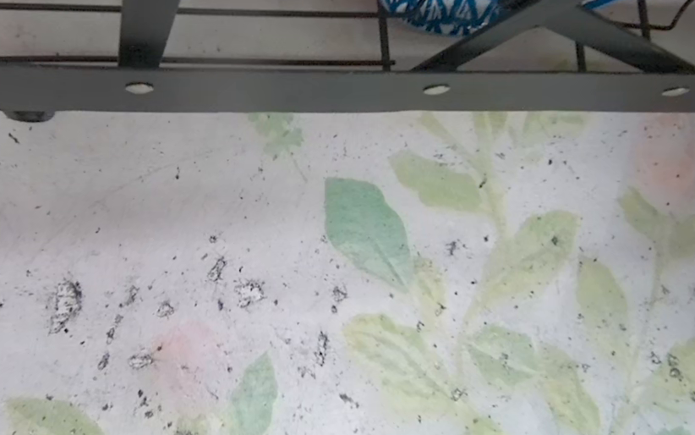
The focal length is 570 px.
closer to camera (the surface at x=213, y=107 vs the surface at x=678, y=289) ... The surface at x=213, y=107.
lens-to-surface at x=637, y=348 distance ... 29.4 centimetres.
distance camera to the surface at x=14, y=163 ... 19.1 centimetres.
depth separation the surface at x=35, y=396 to the surface at x=304, y=388 ... 3.9 centimetres.
point-to-point distance the surface at x=678, y=289–the surface at x=213, y=107 ... 24.0 centimetres.
sensor-to-surface at x=231, y=336 distance ... 22.0 centimetres.
the surface at x=304, y=388 / the surface at x=14, y=163 distance ... 13.7 centimetres.
spatial distance the surface at x=231, y=336 to the surface at x=35, y=396 ... 7.3 centimetres.
